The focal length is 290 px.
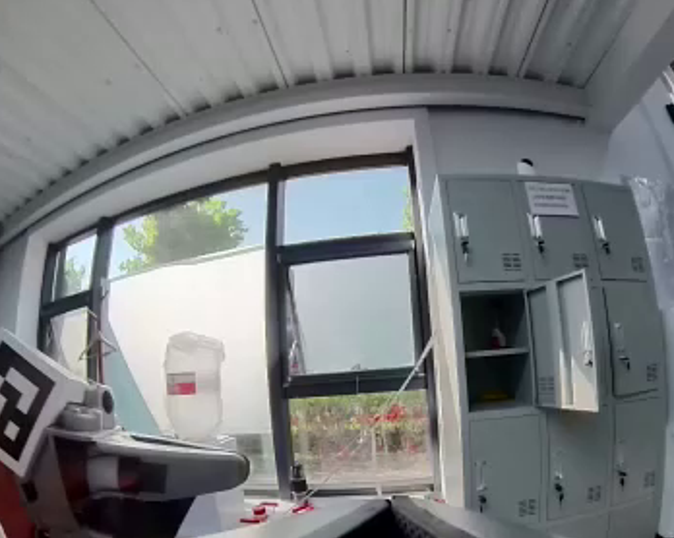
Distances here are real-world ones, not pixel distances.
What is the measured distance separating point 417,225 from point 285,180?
3.338 feet

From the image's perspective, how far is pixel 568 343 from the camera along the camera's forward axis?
2.297ft

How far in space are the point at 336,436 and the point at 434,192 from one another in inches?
56.15

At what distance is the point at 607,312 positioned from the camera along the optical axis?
81.0cm

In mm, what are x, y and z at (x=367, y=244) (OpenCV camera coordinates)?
(183, -153, 1859)

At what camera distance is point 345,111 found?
1877mm

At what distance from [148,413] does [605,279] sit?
286.2 cm

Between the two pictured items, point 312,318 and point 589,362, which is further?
point 312,318

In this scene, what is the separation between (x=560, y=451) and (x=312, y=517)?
1108 mm

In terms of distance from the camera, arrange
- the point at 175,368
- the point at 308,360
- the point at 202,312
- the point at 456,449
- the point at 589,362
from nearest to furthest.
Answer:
1. the point at 589,362
2. the point at 456,449
3. the point at 175,368
4. the point at 308,360
5. the point at 202,312

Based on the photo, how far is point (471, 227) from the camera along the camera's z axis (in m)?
1.022

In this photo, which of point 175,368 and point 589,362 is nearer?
point 589,362

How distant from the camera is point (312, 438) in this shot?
5.192ft

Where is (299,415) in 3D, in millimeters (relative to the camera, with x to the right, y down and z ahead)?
(-257, 872, 1643)

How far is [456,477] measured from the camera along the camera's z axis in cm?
83.1

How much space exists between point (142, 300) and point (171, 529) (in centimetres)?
247.7

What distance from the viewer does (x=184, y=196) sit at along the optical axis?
2.356 m

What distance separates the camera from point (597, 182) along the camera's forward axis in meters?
0.989

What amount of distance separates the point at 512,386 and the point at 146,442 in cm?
124.9

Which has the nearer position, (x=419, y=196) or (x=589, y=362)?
(x=589, y=362)

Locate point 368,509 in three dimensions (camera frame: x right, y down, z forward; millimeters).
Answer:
(8, 81, 77)

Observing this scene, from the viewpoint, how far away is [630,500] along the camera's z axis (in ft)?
1.715

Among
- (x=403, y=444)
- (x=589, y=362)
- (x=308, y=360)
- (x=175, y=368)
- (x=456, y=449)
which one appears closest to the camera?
(x=589, y=362)
